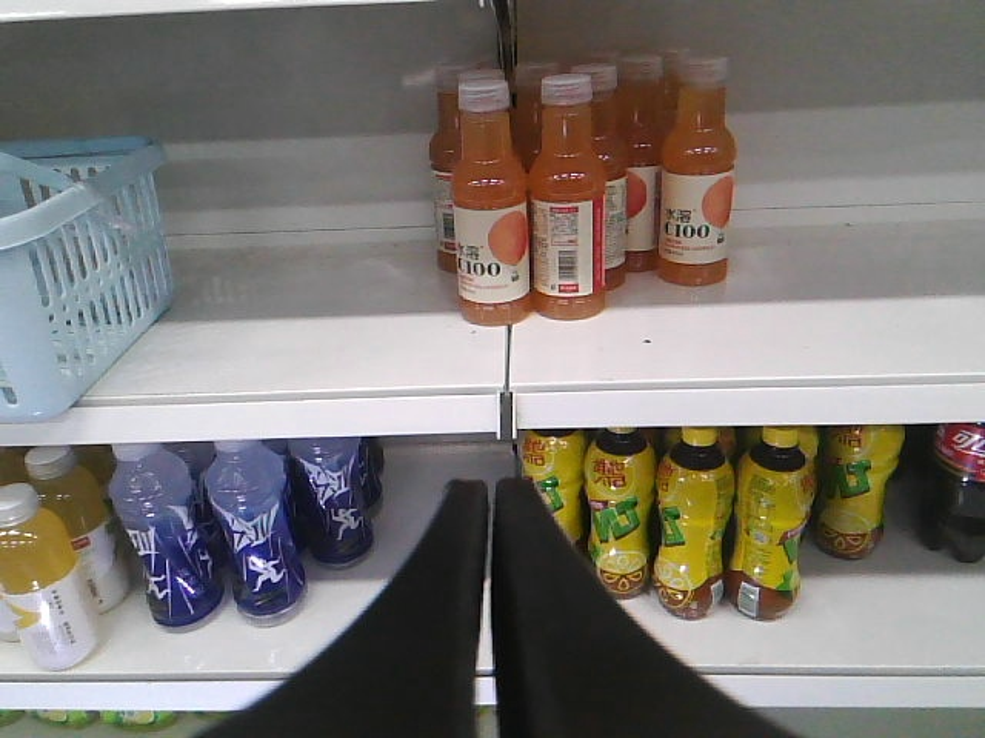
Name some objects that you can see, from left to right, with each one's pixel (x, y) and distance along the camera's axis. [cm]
yellow bottle: [42, 580], 67.3 cm
yellow bottle: [65, 488], 71.4 cm
light blue plastic basket: [85, 271], 57.4 cm
dark blue bottle: [150, 486], 69.2 cm
dark blue bottle: [247, 482], 69.2 cm
dark blue bottle: [327, 488], 77.9 cm
orange sauce bottle: [445, 140], 70.9 cm
orange sauce bottle: [488, 177], 60.2 cm
orange sauce bottle: [525, 120], 62.8 cm
yellow bottle: [553, 460], 72.9 cm
amber bottle white cap: [562, 89], 58.5 cm
orange sauce bottle: [567, 179], 60.5 cm
orange sauce bottle: [608, 143], 64.0 cm
yellow bottle: [619, 463], 69.1 cm
orange sauce bottle: [641, 77], 67.7 cm
yellow bottle: [696, 482], 66.4 cm
orange sauce bottle: [699, 154], 65.9 cm
yellow bottle: [774, 488], 66.0 cm
yellow bottle: [858, 463], 73.3 cm
dark soda bottle: [953, 497], 75.5 cm

